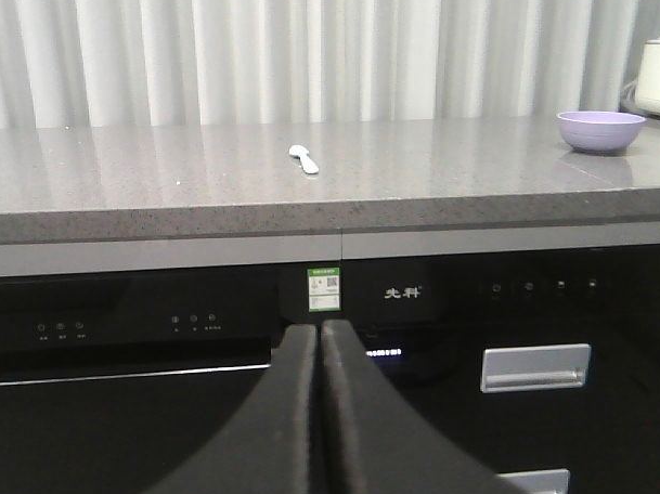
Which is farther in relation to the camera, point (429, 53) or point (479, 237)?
point (429, 53)

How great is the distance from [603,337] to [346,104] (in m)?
0.772

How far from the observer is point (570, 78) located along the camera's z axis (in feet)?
4.269

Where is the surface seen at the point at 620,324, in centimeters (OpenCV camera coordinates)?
(42.6, 11.3, 81.1)

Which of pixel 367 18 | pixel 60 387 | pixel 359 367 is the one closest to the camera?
pixel 359 367

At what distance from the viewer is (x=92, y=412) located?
752mm

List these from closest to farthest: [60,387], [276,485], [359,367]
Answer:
[276,485], [359,367], [60,387]

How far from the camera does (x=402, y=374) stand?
0.802m

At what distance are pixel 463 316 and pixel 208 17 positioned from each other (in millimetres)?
862

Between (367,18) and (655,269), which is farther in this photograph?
(367,18)

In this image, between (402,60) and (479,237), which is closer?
(479,237)

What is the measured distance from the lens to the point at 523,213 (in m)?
0.713

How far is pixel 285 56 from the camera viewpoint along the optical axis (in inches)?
48.64

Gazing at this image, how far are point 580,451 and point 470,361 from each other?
10.48 inches

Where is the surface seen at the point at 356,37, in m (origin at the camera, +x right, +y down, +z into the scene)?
(0.061, -0.487, 1.230)

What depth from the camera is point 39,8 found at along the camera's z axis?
114.3cm

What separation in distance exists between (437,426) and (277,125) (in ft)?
2.403

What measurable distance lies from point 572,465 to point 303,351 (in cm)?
95.6

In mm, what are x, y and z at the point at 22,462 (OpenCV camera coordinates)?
(-437, 305, 768)

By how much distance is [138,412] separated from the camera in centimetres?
76.1

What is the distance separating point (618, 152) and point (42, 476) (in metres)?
1.030

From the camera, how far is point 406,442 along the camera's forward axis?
0.074 metres

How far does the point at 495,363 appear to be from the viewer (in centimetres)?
81.4
